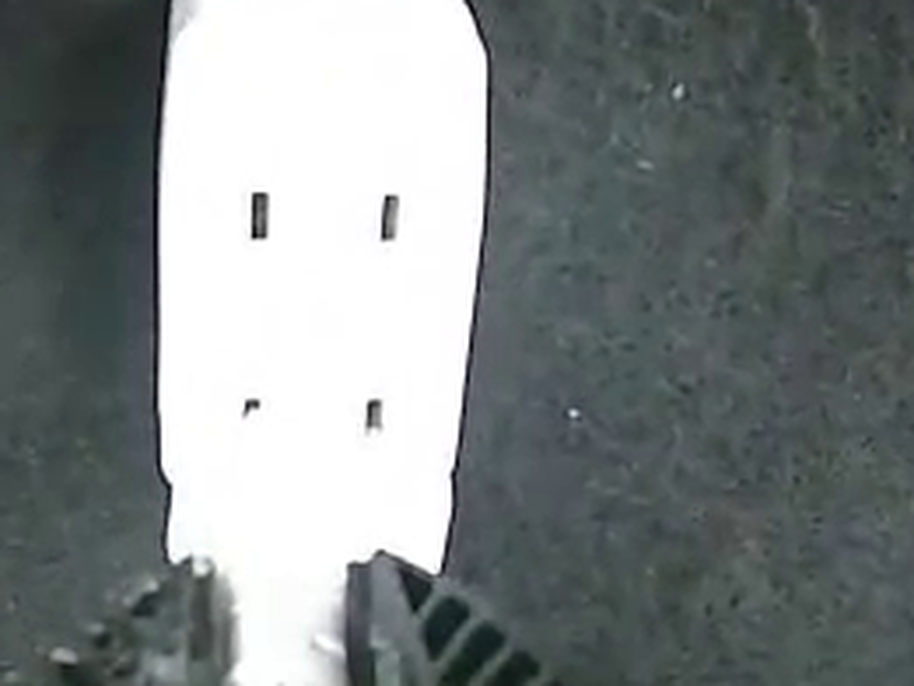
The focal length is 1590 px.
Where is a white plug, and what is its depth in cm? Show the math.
Pixel: (323, 71)
Endpoints: (157, 351), (465, 362)
Span in the image = √((465 − 157)² + (362 − 351)²) = 308 px
Real span ≈ 2.6 cm
Depth = focal length × real span ÷ span in the image = 1590 × 2.6 ÷ 308 = 13.4 cm
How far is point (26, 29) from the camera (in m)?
0.151
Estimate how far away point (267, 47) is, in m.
0.126
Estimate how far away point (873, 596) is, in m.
0.184
